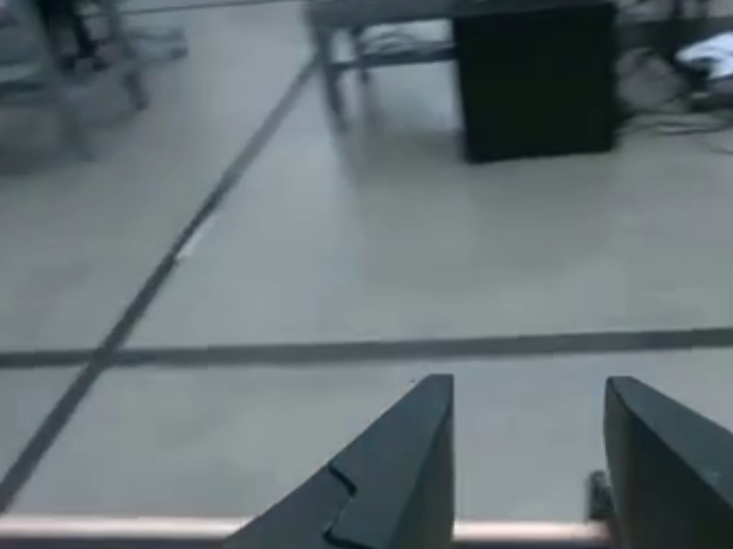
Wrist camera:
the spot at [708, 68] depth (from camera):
2.6 meters.
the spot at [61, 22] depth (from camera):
3.6 meters.
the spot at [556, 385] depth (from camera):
1.7 meters.
